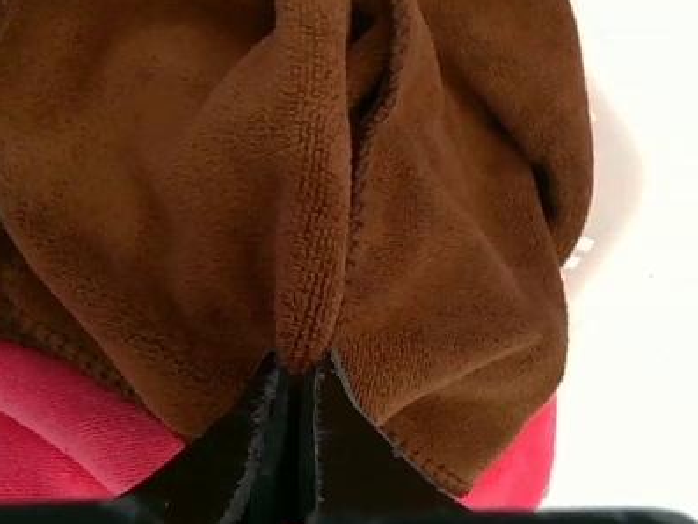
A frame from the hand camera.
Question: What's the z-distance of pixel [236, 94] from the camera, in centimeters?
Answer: ~15.3 cm.

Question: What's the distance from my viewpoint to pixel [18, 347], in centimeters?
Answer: ~18.6 cm.

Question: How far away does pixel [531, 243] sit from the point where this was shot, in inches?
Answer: ~8.1 in.

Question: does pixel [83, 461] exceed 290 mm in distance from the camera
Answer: No.

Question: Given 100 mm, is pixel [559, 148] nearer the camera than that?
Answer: No.

